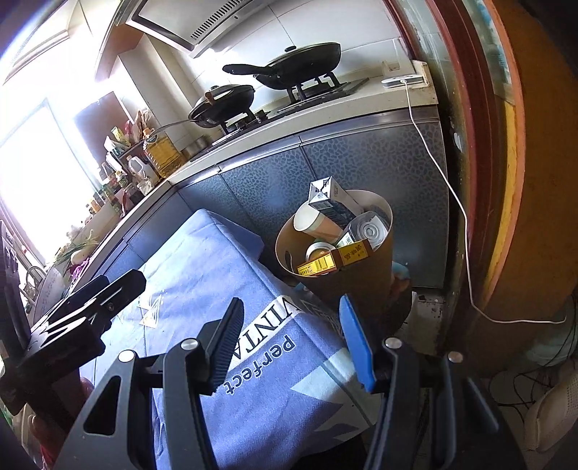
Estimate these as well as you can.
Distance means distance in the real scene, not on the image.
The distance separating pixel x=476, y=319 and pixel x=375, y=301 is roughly 0.220 m.
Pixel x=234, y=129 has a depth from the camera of 0.856 m.
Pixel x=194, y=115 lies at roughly 0.732 m from the camera.
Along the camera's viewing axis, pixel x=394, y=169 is 0.489 m out.
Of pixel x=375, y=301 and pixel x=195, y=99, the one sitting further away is pixel x=195, y=99.
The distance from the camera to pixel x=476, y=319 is 0.300 m.
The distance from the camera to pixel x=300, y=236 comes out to 0.453 m.
